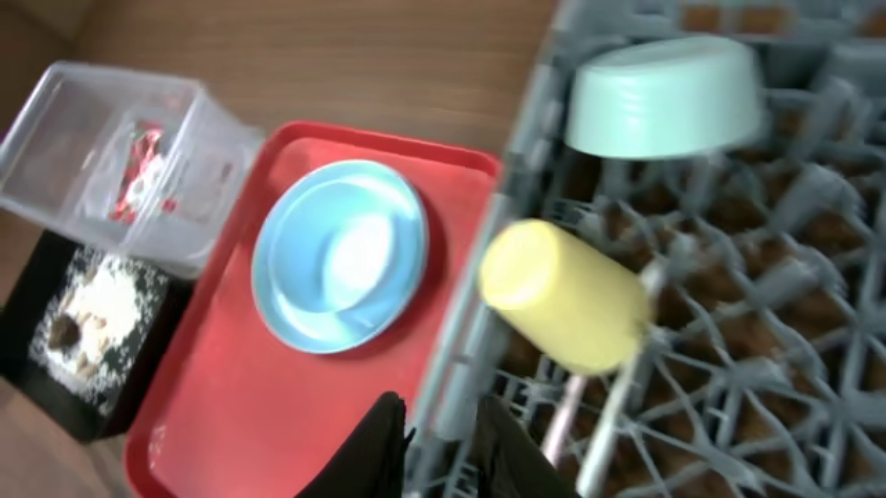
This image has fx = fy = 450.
Prompt: If the wrist turned the camera away from the red tray @ (254, 407), would it be turning left or right?
1: right
2: left
Response: 1

Prompt: Would swinging the camera right bring the red tray @ (254, 407) closer to the middle of the image?
1: yes
2: no
Response: 2

